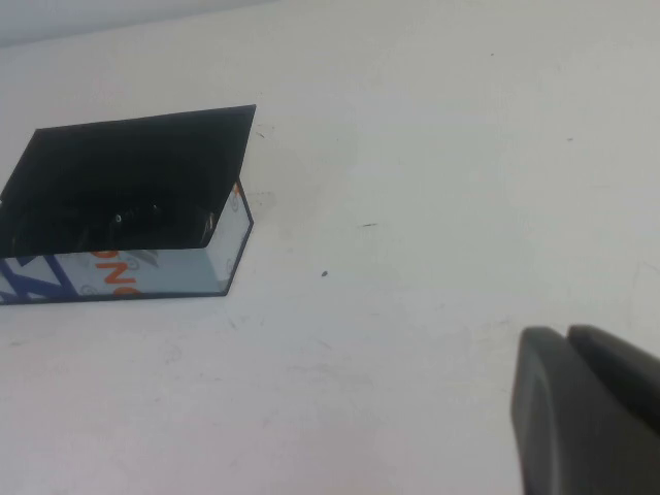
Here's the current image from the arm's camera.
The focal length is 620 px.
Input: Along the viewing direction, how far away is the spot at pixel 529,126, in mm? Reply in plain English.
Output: In this image, the depth of the spot at pixel 529,126 is roughly 430 mm.
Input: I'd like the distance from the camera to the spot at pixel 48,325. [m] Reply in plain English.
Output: From the lens, the spot at pixel 48,325 is about 0.370 m away.
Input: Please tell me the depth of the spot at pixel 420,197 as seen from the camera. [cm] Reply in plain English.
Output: The distance between the lens and the spot at pixel 420,197 is 39.3 cm.
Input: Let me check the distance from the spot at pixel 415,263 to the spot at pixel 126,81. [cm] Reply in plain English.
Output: distance from the spot at pixel 415,263 to the spot at pixel 126,81 is roughly 42.5 cm
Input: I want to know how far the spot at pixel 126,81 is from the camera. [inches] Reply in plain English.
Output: The spot at pixel 126,81 is at a depth of 25.0 in.
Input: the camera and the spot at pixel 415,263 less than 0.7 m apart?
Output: yes
